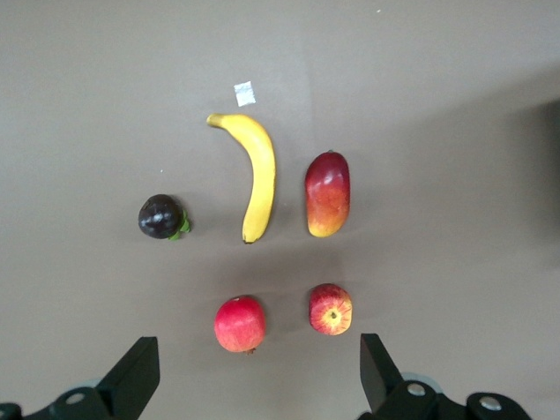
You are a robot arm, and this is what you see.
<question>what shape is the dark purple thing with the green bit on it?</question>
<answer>round, like a ball</answer>
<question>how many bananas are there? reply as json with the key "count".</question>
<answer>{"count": 1}</answer>
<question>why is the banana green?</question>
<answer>the banana is actually yellow, not green.</answer>
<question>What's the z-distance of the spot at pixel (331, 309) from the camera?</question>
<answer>approx. 19.1 inches</answer>
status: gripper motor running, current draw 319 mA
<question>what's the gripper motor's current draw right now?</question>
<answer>319 mA</answer>
